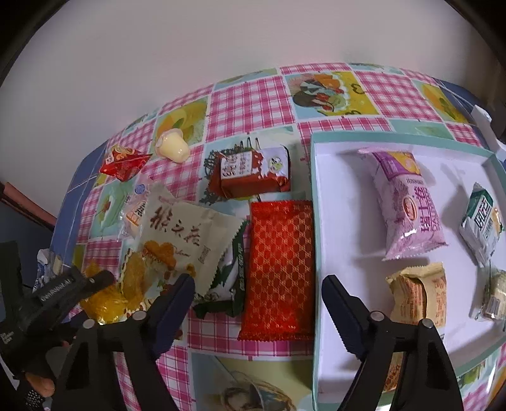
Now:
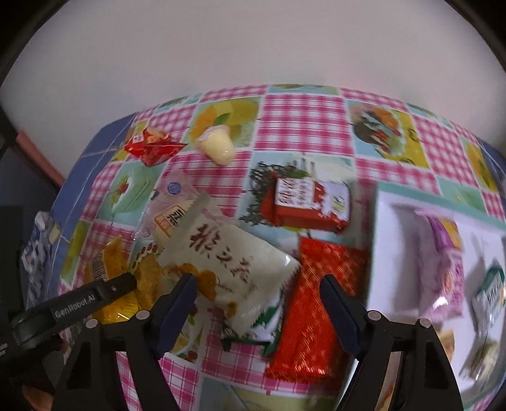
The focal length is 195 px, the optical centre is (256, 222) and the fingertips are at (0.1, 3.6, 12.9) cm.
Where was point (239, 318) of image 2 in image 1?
[199, 280]
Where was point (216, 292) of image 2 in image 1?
[175, 259]
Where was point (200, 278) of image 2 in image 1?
[161, 250]
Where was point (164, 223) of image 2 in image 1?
[134, 216]
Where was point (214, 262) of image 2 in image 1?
[170, 234]
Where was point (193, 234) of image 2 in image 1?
[152, 217]
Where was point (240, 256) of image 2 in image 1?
[191, 224]
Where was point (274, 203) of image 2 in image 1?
[220, 179]
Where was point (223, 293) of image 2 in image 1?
[181, 259]
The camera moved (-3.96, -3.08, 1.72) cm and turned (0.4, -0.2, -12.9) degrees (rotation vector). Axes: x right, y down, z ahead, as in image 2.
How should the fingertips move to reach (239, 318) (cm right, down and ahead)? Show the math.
Match in image 1: (199, 280)
Lens distortion: small
With the camera's turn undone = (199, 280) rotated by (-0.4, 0.2, 12.9) degrees = (188, 267)
Parallax in x = 188 - 239 = -51 px
Pixels from centre = 188 - 256 = -68 px
Depth = (focal length * move right - pixels from centre * move ahead) / parallax = (195 * (-3.96) - (-68) * 1.72) / (-51) = (-772.2 - (-116.96)) / (-51) = -655.24 / (-51) = 12.8 cm
Right of the camera ~ -1.2 cm
Down from the camera ~ 6.9 cm
From the fingertips = (right, down, depth) - fingertips = (-1.2, 6.9, 12.8) - (0.1, 3.6, 12.9) = (-1.3, 3.3, -0.1) cm
Would the fingertips close on that exact spot? no
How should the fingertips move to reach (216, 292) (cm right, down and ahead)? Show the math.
Match in image 1: (175, 259)
Lens distortion: small
With the camera's turn undone = (175, 259) rotated by (-0.4, 0.2, 12.9) degrees = (169, 241)
Parallax in y = 241 - 292 = -51 px
Pixels from centre = 241 - 222 = 19 px
Depth = (focal length * move down - pixels from centre * move ahead) / parallax = (195 * (-3.08) - 19 * 1.72) / (-51) = (-600.6 - 32.68) / (-51) = -633.28 / (-51) = 12.4 cm
Right of the camera ~ -2.7 cm
Down from the camera ~ 4.8 cm
From the fingertips = (right, down, depth) - fingertips = (-2.7, 4.8, 12.4) - (0.1, 3.6, 12.9) = (-2.8, 1.2, -0.5) cm
Would the fingertips close on that exact spot? maybe
